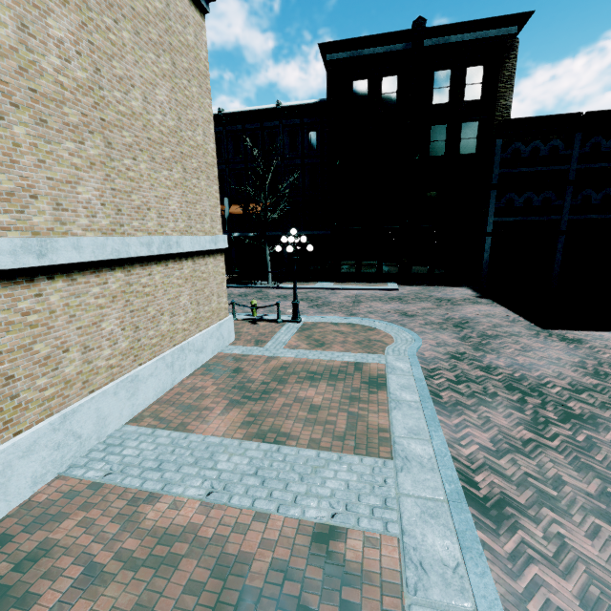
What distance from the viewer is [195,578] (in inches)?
126

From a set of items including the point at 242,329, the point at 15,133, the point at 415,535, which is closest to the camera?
the point at 415,535

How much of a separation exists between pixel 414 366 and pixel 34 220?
27.0ft

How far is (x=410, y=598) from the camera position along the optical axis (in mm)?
2971

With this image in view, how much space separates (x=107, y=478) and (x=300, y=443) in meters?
2.94

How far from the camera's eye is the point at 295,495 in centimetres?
416

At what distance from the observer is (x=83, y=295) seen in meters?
5.11

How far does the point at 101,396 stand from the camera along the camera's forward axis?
5383 millimetres

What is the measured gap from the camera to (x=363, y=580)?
10.3ft

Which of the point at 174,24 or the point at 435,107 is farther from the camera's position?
the point at 435,107

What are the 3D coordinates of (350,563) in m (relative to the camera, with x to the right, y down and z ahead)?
(0.49, 2.80, 3.32)

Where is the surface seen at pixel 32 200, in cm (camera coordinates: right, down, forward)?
(-384, -147, 431)

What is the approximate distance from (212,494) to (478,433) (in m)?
4.66

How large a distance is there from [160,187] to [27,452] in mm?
5414

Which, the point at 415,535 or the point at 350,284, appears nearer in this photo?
the point at 415,535

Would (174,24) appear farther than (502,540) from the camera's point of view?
Yes

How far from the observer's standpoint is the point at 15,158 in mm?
4090

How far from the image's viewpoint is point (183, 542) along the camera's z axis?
3.59m

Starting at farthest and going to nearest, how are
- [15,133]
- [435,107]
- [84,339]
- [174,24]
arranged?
[435,107] → [174,24] → [84,339] → [15,133]

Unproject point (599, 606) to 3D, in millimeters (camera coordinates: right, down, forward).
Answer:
(2877, 2952, 2994)

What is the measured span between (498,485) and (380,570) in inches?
92.3

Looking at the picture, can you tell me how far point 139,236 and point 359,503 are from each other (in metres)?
6.20

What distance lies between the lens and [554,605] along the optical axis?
3.01 m
